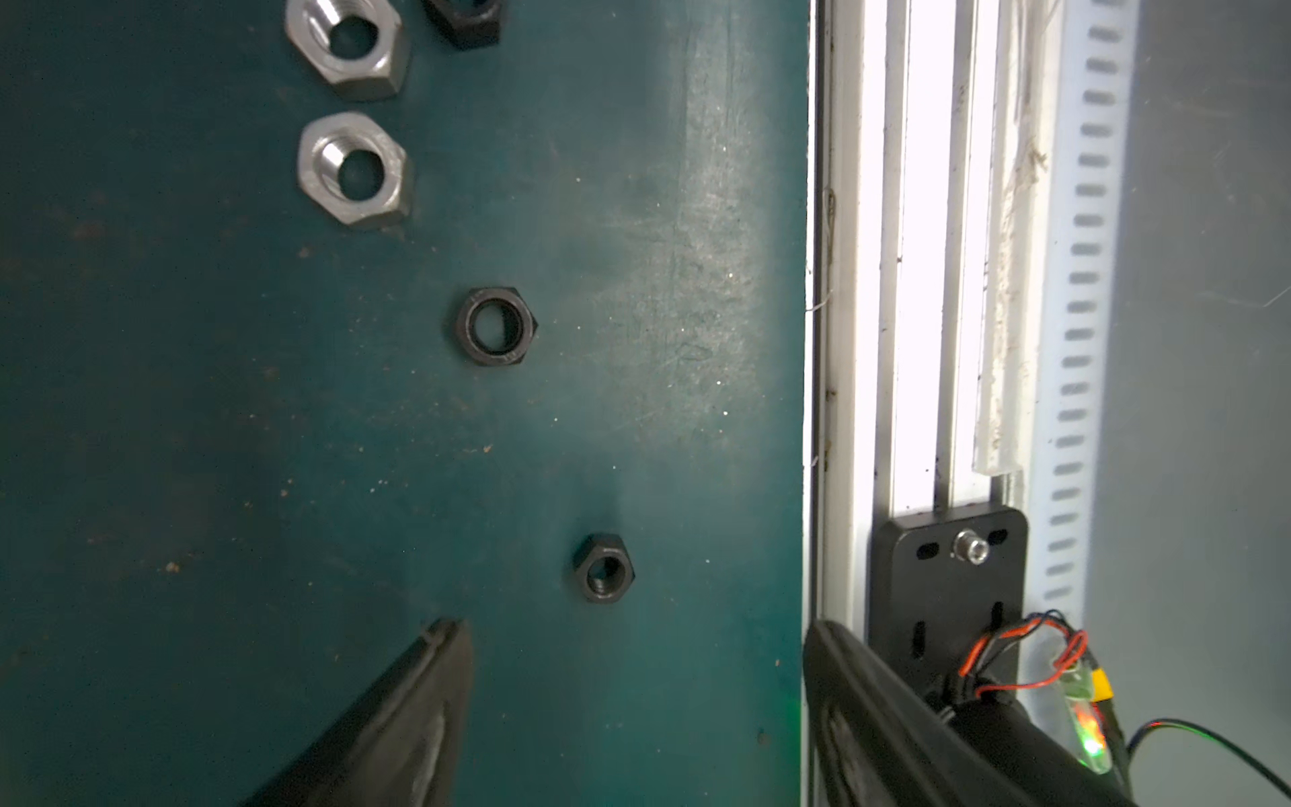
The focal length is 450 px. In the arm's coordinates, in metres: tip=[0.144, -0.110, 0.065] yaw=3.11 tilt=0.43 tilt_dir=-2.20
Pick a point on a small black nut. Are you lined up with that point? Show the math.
Small black nut: at (604, 576)
Spot straight below the gripper: (598, 538)
Offset right in the picture: about 0.002 m
Offset up in the picture: about -0.014 m
Picture right, in the arm's axes = (cos(yaw), sin(yaw)) = (cos(3.11), sin(3.11)) = (-1.000, 0.032)
Picture up, in the arm's axes = (-sin(yaw), cos(yaw)) = (-0.032, -1.000)
Move = offset right * picture right + offset up * picture up = 0.002 * (-1.000, 0.032) + (-0.014) * (-0.032, -1.000) = (-0.002, 0.014) m
Target = tip + move = (0.144, -0.110) + (-0.002, 0.014) = (0.142, -0.096) m
Distance to move = sqrt((-0.002)^2 + 0.014^2) = 0.014 m
Lined up (within 0.02 m)? 0.014 < 0.02, so yes
